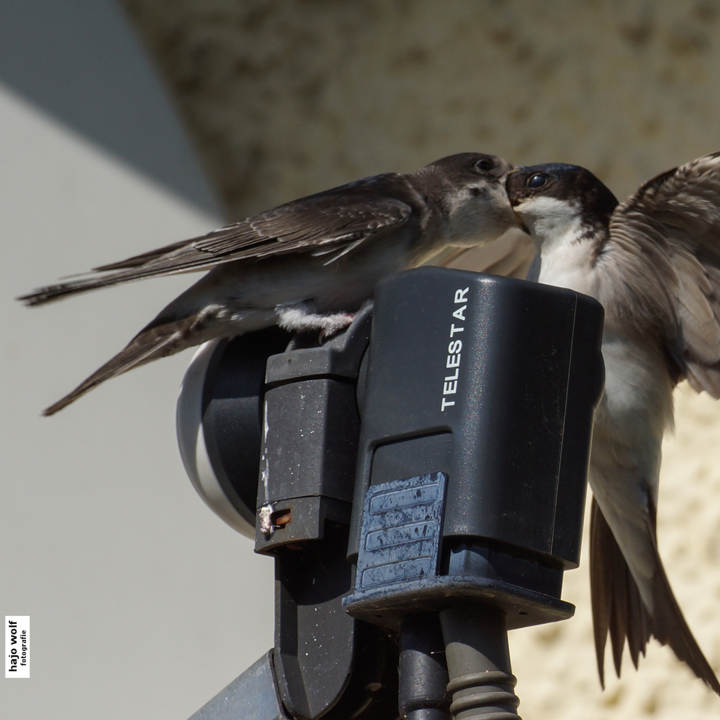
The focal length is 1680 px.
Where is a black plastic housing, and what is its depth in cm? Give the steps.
Location: (477, 439)
Endpoints: (461, 598), (493, 277)
Apparent size = sqrt((493 - 461)**2 + (598 - 277)**2) = 323 px
Real size ~ 8.2 cm
Depth = focal length * real size / apparent size = 1680 * 8.2 / 323 = 42.7 cm
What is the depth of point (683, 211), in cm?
62.6
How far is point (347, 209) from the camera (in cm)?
59.8
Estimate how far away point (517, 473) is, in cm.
42.3
